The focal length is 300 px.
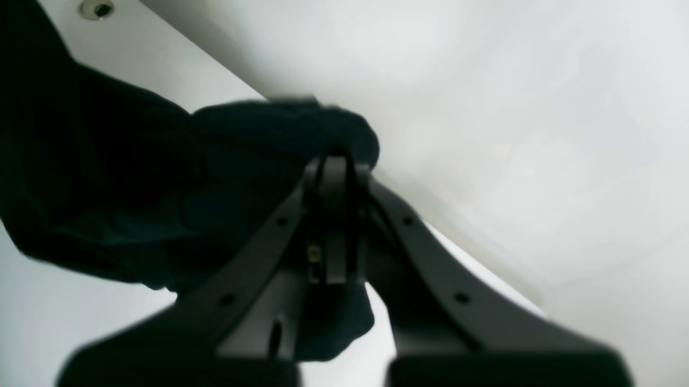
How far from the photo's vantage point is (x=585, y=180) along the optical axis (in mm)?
496

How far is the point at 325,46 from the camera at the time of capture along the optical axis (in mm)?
566

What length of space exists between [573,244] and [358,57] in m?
0.562

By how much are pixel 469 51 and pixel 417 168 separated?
0.259m

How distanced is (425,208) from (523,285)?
319mm

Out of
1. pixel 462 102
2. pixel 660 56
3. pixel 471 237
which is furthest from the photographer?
pixel 471 237

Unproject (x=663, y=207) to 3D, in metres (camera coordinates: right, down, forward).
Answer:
(0.510, 0.021, 0.463)

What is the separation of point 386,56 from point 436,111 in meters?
0.135

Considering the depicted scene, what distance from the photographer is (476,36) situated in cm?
43.7

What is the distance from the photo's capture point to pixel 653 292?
0.570 metres

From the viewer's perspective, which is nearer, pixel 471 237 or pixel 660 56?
pixel 660 56

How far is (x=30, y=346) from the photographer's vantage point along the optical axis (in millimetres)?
423

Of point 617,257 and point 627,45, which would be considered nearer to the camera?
point 627,45

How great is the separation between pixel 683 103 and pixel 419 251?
53.1 centimetres

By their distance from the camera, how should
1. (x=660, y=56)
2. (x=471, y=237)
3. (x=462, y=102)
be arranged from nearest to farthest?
(x=660, y=56)
(x=462, y=102)
(x=471, y=237)

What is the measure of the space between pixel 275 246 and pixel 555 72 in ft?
1.657

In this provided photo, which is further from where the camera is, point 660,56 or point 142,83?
point 142,83

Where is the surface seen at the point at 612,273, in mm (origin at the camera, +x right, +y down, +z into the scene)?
(541, 161, 588)

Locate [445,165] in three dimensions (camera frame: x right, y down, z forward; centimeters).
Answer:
(20.9, -6.0, 61.1)

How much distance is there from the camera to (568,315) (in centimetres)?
72.9

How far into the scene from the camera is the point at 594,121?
0.434m

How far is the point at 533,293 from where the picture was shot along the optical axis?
741 mm

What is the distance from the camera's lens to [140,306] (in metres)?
0.475
